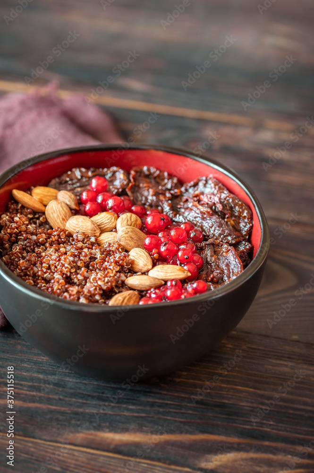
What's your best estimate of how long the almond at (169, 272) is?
0.022 meters
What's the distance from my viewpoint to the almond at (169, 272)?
0.372 meters
